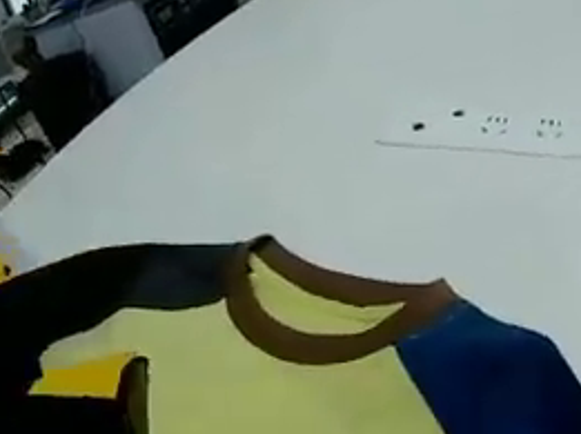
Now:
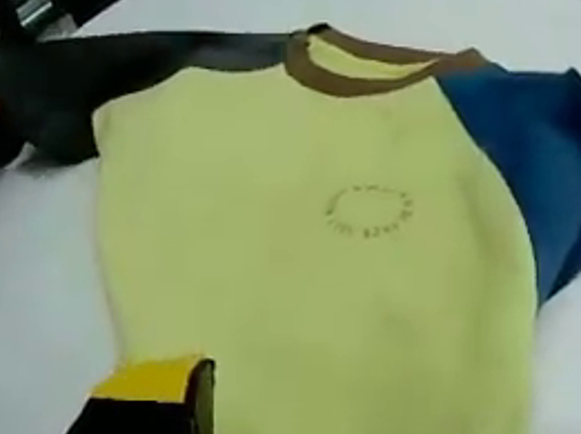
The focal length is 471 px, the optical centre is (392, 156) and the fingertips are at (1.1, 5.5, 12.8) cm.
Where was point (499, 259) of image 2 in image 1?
out of view
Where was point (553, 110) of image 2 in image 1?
[529, 398]
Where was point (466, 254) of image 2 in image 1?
out of view
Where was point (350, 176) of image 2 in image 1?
out of view
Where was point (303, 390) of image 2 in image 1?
out of view
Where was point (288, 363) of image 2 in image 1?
out of view
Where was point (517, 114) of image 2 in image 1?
[490, 402]
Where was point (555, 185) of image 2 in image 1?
out of view
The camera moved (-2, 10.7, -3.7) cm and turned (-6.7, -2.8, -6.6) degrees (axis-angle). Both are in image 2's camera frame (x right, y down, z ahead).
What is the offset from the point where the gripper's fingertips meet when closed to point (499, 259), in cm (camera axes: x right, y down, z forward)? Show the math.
In image 1: out of view, so can't triangulate
Depth by eye: about 15.9 cm
Right of the camera: about 3.8 cm
Down from the camera: about 3.6 cm
Offset = (right, down, depth) - fingertips = (3.8, 3.6, 15.9) - (1.1, 5.5, 12.8) = (2.7, -1.9, 3.1) cm
Would the fingertips close on that exact spot? no
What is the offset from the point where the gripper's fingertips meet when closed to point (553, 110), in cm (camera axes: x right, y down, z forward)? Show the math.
In image 1: (529, 398)
Lens distortion: too large to triangulate
Depth by eye: about 20.0 cm
Right of the camera: about 7.1 cm
Down from the camera: about -2.0 cm
Offset = (right, down, depth) - fingertips = (7.1, -2.0, 20.0) - (1.1, 5.5, 12.8) = (6.0, -7.5, 7.2) cm
Would the fingertips close on that exact spot? no
